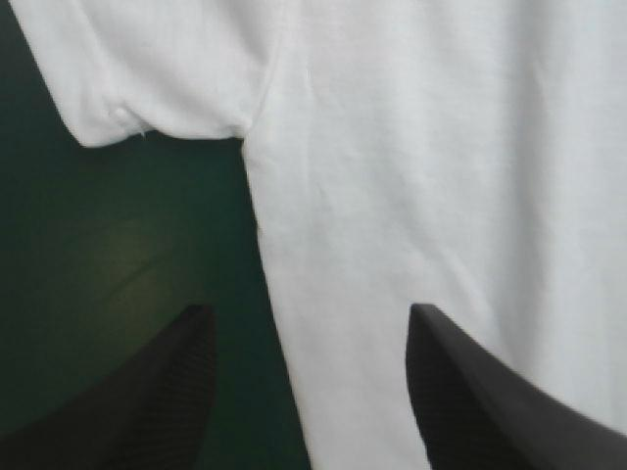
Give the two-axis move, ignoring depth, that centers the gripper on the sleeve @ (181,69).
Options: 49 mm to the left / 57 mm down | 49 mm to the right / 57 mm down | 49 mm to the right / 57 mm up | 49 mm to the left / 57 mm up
49 mm to the left / 57 mm up
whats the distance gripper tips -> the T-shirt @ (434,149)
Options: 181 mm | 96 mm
96 mm
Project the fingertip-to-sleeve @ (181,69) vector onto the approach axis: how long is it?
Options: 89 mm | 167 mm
89 mm
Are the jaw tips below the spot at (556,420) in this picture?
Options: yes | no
no
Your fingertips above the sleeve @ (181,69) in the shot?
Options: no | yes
no
